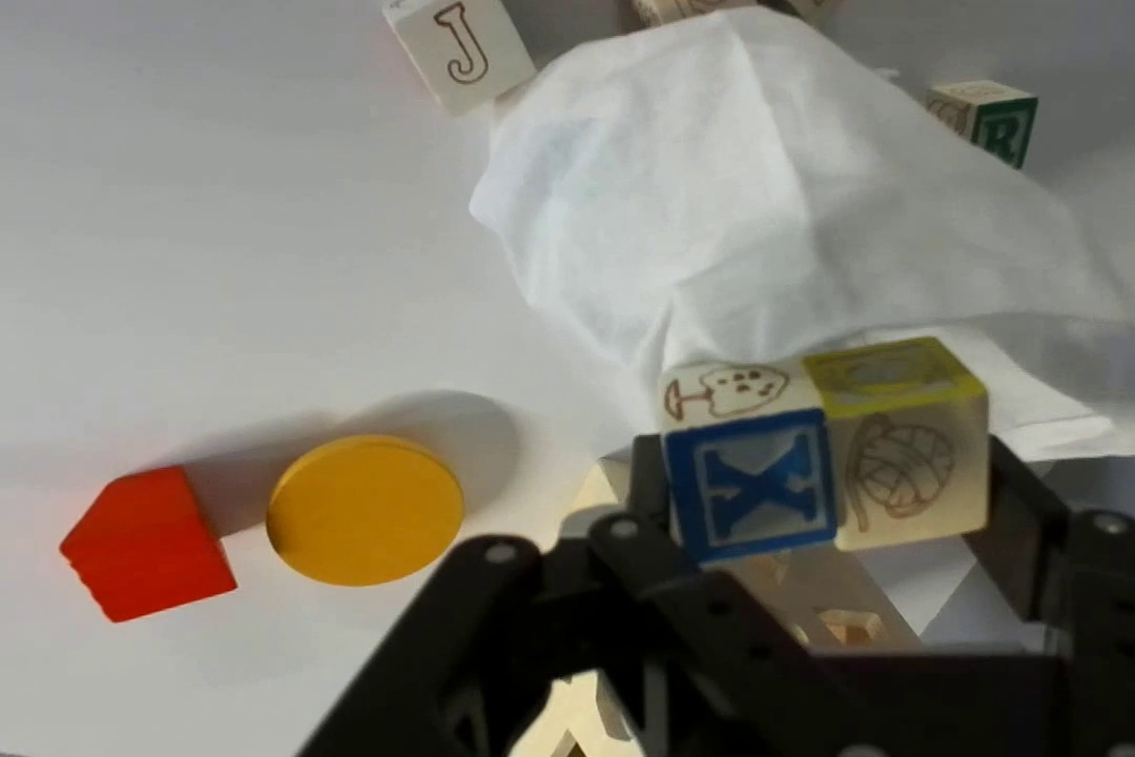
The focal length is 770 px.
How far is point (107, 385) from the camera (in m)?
0.260
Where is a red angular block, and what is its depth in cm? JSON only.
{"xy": [151, 548], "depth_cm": 26.2}
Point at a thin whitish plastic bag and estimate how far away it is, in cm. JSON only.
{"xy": [757, 200], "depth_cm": 15.7}
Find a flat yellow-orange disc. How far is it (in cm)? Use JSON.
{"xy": [364, 513], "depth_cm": 30.1}
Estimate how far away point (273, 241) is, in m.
0.254
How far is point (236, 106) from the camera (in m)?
0.230
